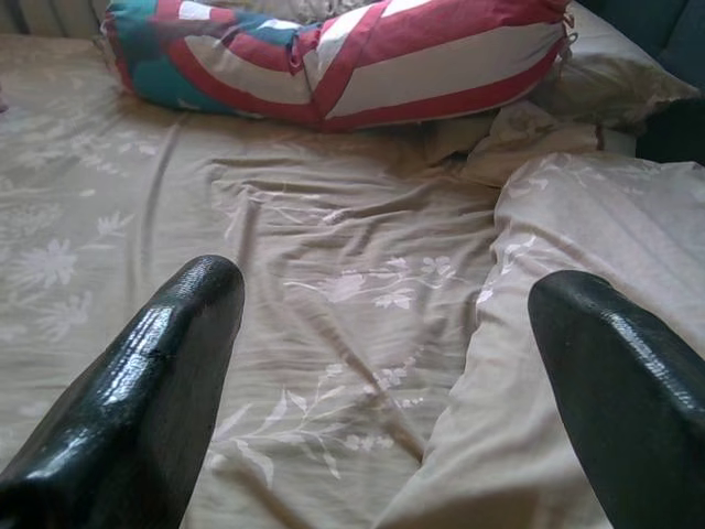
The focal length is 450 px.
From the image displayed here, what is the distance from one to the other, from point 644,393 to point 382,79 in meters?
0.741

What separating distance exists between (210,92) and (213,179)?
0.758ft

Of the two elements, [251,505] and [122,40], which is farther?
[122,40]

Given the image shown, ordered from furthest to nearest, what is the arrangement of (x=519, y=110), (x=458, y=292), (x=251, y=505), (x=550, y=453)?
(x=519, y=110) > (x=458, y=292) > (x=251, y=505) > (x=550, y=453)

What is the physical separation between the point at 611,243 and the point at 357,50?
50.0cm

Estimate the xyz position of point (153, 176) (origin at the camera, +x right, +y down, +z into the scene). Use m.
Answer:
(-0.327, -0.143, 0.719)

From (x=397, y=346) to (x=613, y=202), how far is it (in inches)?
12.65

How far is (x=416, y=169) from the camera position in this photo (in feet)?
2.570

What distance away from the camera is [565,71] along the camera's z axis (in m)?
0.738

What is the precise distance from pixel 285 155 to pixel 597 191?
19.53 inches

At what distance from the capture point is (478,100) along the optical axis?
704mm

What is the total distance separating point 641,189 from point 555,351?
587 mm

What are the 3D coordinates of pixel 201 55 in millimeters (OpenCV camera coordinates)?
(-286, -389, 819)

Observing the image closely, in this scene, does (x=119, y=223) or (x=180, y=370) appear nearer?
(x=180, y=370)

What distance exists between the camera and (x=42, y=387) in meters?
0.429

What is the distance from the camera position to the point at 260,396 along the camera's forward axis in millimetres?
432

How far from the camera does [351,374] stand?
0.457 meters

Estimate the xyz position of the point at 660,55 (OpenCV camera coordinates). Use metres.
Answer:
(0.586, -0.400, 0.839)

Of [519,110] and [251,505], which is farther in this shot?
[519,110]

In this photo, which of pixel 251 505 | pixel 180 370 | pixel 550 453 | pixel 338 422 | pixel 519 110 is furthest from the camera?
pixel 519 110

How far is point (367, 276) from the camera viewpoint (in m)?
0.580

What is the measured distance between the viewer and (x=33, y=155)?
2.460ft

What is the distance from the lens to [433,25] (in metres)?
0.661
